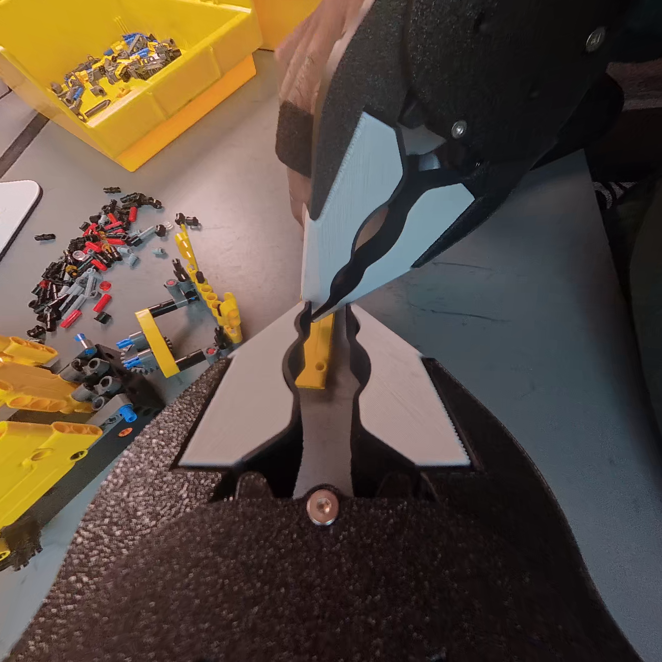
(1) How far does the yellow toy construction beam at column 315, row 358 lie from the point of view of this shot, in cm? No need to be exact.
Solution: 17
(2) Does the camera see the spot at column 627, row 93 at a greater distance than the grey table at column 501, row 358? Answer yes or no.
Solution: yes
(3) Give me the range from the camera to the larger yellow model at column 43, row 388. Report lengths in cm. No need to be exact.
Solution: 14
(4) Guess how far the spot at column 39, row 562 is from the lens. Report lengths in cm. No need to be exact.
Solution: 15
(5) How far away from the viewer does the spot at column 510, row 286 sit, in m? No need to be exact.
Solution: 0.17
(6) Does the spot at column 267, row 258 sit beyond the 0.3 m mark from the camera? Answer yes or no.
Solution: no
